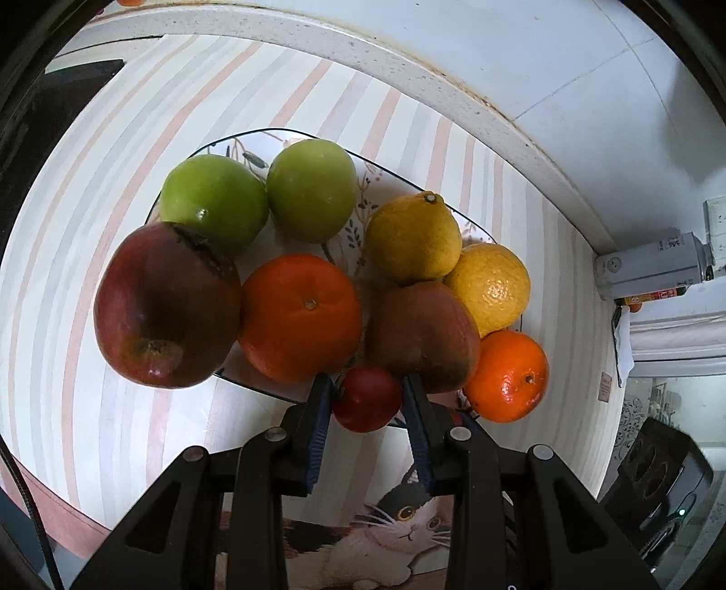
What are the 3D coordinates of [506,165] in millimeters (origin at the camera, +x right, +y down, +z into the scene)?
(173, -175, 277)

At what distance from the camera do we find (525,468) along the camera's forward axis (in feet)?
0.202

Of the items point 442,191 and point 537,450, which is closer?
point 537,450

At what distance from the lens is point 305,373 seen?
0.123m

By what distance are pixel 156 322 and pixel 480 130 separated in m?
0.338

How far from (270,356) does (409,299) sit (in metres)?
0.073

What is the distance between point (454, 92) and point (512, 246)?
0.177 m

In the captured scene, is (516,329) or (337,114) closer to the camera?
(337,114)

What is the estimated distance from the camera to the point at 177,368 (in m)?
0.079

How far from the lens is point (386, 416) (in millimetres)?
112

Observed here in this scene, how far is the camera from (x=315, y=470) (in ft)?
0.232

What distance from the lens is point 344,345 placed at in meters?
0.129

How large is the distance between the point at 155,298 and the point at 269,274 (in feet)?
0.181

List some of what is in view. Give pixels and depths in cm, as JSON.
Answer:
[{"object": "small red fruit", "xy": [366, 398], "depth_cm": 11.0}, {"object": "plate", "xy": [470, 226], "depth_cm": 20.1}]

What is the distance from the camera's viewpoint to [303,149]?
125mm

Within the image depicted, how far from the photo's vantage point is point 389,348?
13.6 cm

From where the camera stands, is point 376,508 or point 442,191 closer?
point 376,508

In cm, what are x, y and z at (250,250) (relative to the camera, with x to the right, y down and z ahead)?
(-7.0, -3.5, 15.7)
